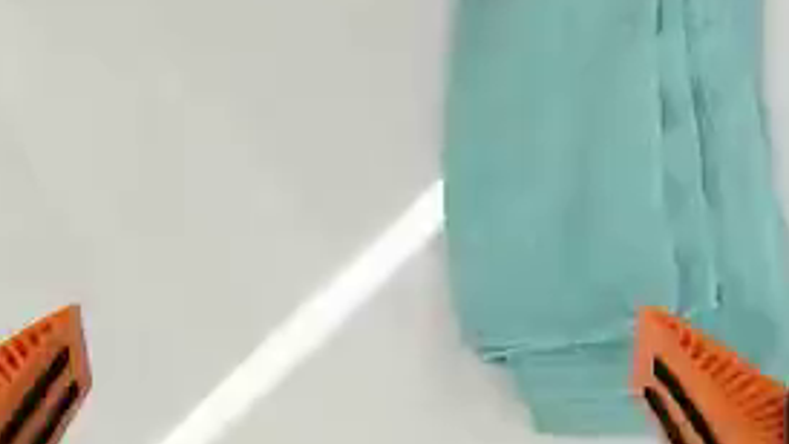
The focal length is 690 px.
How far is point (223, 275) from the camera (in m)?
0.39
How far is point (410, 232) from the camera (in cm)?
35.3
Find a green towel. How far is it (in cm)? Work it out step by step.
Location: (606, 136)
Opposite edges: (443, 160), (764, 125)
Size in pixels = sqrt((764 - 443)**2 + (160 - 125)**2) = 323 px
Actual size ~ 13.5 cm
Depth = focal length * actual size / size in pixels = 690 * 13.5 / 323 = 28.8 cm
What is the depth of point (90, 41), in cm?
44.0
